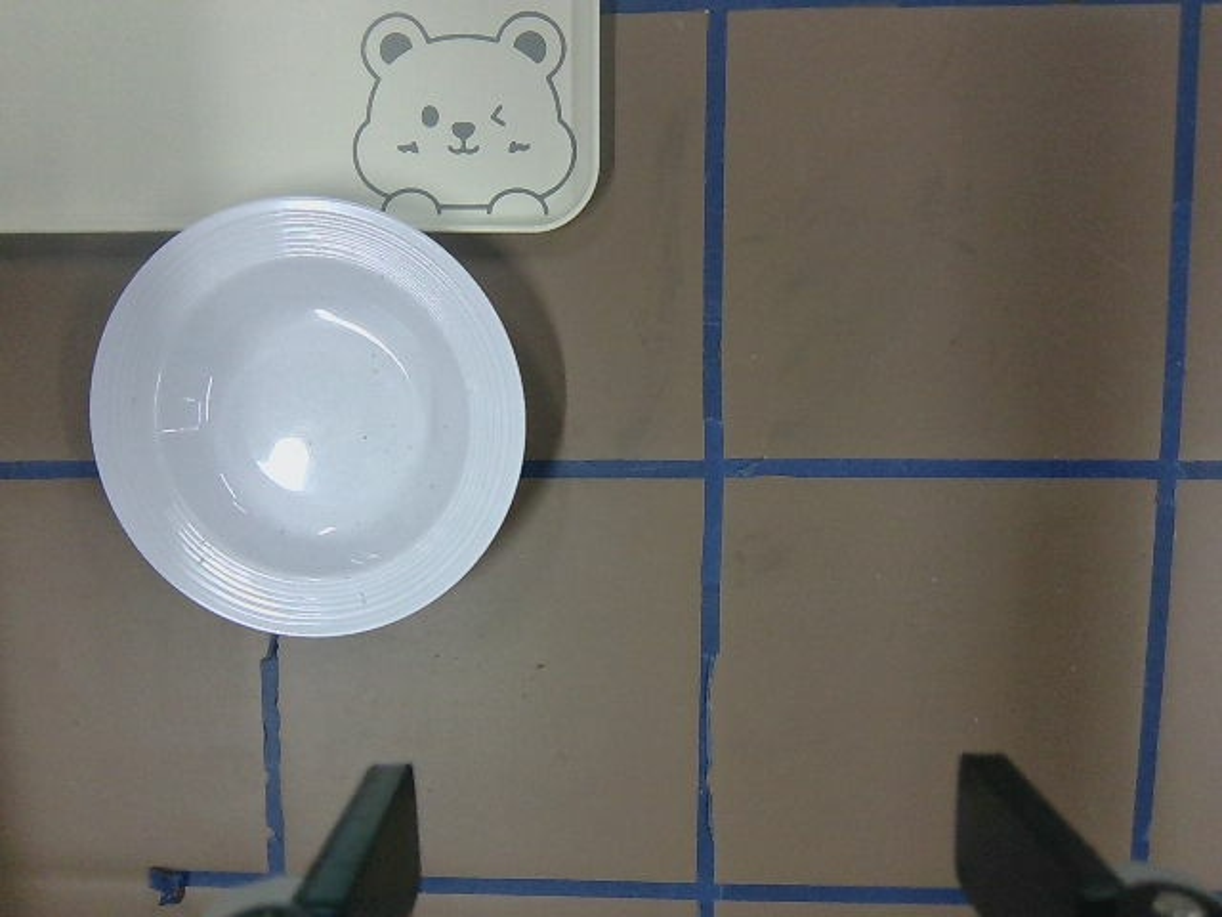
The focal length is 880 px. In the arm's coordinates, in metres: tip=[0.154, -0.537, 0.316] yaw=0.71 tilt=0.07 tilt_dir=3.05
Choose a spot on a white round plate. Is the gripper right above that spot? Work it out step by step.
White round plate: at (308, 415)
Spot straight below the gripper: (669, 541)
Offset right in the image ≈ -0.193 m
Offset up in the image ≈ 0.072 m
Image right, in the arm's axes = (cos(yaw), sin(yaw)) = (cos(0.71), sin(0.71)) = (0.758, 0.652)
Image up, in the arm's axes = (-sin(yaw), cos(yaw)) = (-0.652, 0.758)
Move = offset right × image right + offset up × image up = -0.193 × (0.758, 0.652) + 0.072 × (-0.652, 0.758) = (-0.193, -0.071) m
Target = tip + move = (0.154, -0.537) + (-0.193, -0.071) = (-0.039, -0.608) m
Length of the move = √((-0.193)² + (-0.071)²) = 0.206 m
Lined up (within 0.02 m)? 0.206 ≥ 0.02, so no
